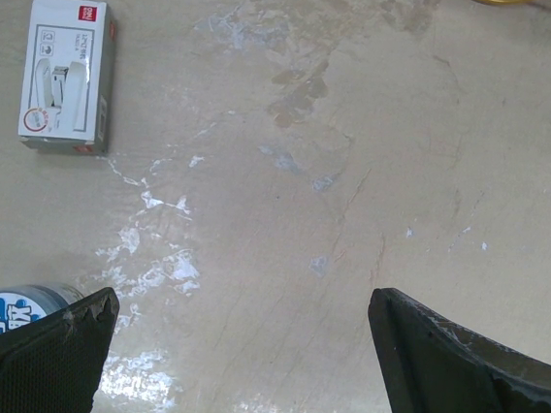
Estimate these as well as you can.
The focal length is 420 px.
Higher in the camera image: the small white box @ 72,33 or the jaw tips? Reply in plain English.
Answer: The small white box @ 72,33 is higher in the camera image.
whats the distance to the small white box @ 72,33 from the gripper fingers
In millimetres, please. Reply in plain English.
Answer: From the end effector fingertips to the small white box @ 72,33 it is 270 mm.
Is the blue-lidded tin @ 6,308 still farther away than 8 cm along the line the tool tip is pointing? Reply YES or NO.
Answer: NO
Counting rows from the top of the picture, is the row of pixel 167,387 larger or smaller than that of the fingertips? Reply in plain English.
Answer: The row number is larger for pixel 167,387.
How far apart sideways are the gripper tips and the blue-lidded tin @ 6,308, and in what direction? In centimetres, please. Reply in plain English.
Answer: The TCP must translate sideways to align with the blue-lidded tin @ 6,308, by 15.6 cm left.
